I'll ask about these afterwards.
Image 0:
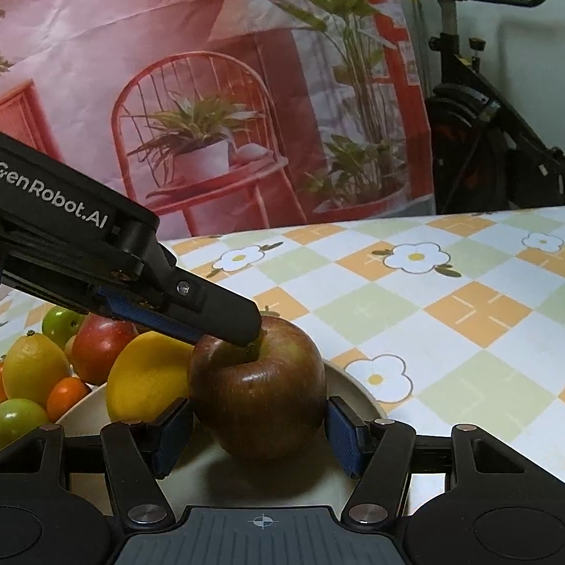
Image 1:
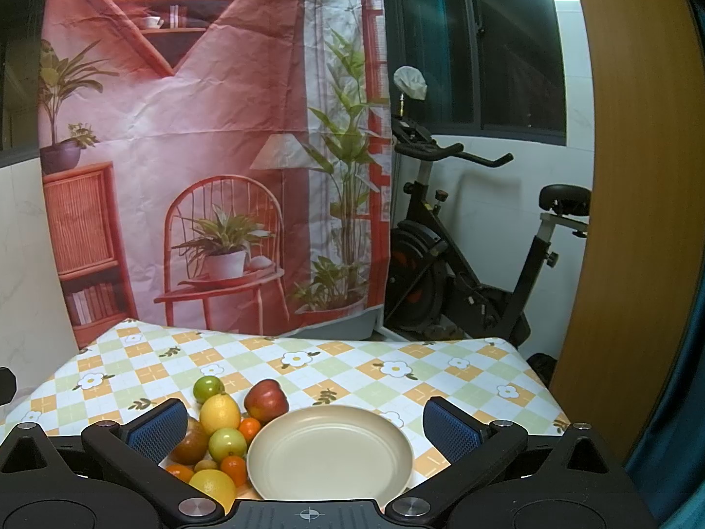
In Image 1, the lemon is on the left.
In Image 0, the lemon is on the left.
